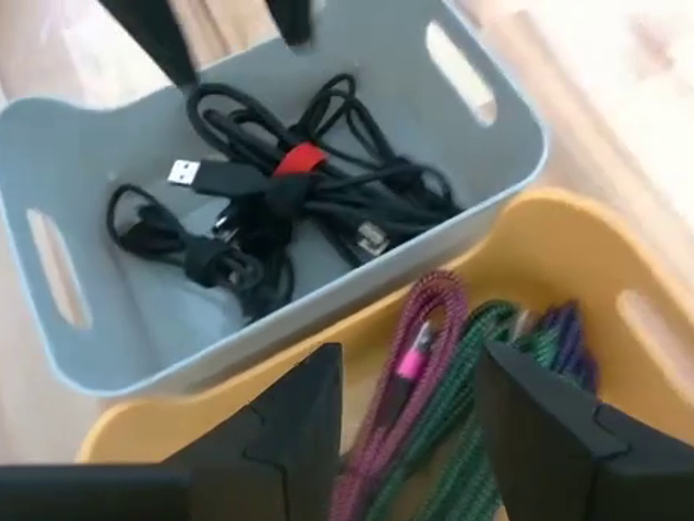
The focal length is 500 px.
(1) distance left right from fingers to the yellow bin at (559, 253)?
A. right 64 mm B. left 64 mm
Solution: A.
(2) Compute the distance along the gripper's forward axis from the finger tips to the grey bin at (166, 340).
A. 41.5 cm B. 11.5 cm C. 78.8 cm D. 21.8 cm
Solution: B.
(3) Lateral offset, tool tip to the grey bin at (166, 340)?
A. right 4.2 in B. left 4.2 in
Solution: B.
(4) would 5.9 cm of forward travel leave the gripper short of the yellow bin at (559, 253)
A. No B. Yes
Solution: B.
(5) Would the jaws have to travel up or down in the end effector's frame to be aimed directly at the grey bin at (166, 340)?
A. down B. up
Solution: A.
